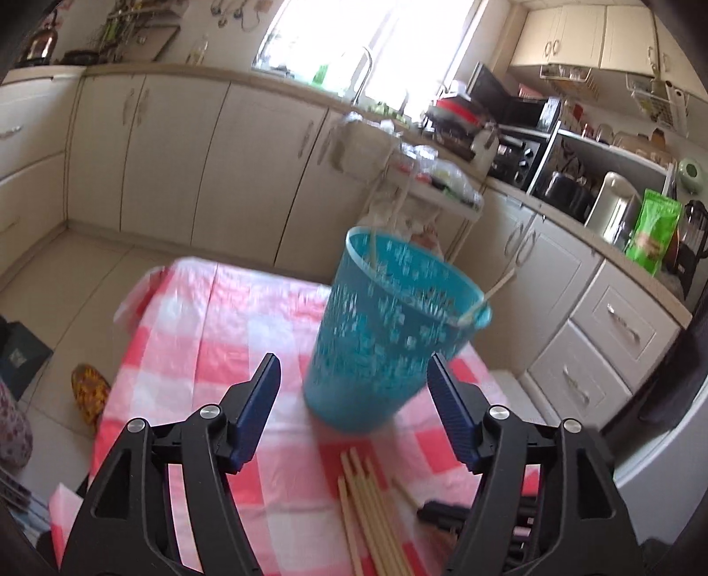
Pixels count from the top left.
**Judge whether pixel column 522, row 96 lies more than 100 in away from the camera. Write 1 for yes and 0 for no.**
0

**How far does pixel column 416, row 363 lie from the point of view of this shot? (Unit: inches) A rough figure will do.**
7 in.

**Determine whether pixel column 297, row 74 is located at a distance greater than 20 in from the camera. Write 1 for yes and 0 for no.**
1

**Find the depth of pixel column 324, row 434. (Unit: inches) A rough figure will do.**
9 in.

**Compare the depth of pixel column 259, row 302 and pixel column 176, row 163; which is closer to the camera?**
Pixel column 259, row 302.

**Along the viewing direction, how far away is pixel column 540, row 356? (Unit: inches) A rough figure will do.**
28 in.

